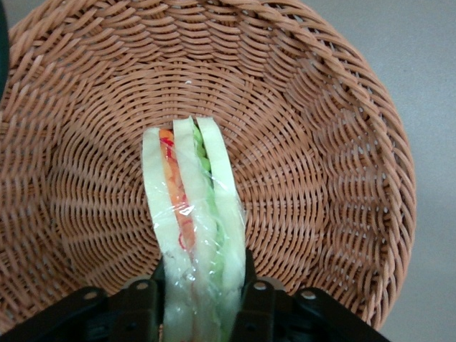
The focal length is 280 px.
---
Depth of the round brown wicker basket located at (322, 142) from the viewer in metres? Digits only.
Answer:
0.194
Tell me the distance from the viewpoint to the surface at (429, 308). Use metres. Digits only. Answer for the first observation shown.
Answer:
0.228
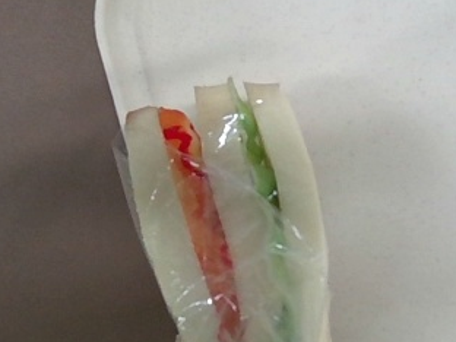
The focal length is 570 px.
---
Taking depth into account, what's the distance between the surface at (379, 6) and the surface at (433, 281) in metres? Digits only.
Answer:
0.109
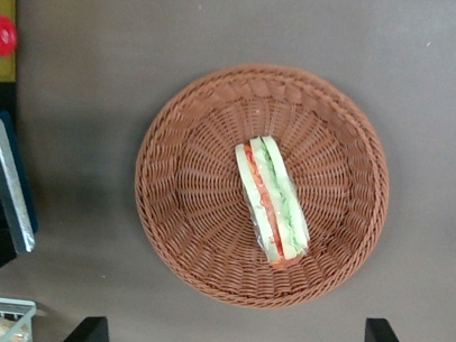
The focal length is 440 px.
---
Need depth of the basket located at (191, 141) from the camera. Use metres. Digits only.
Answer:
0.543
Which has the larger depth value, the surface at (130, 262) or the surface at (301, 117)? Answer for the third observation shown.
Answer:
surface at (130, 262)
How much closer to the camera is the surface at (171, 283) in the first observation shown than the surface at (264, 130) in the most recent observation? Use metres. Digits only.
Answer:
0.396
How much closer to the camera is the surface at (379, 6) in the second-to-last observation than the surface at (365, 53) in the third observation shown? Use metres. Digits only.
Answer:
0.297
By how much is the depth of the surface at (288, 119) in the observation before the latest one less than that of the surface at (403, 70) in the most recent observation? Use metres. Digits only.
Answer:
0.333
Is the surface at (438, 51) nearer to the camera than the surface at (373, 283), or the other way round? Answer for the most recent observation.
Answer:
surface at (438, 51)
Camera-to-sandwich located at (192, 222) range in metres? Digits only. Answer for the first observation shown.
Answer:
0.134
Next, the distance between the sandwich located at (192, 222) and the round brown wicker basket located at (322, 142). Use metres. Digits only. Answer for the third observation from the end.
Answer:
0.111
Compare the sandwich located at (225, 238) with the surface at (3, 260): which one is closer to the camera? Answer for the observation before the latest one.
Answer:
sandwich located at (225, 238)
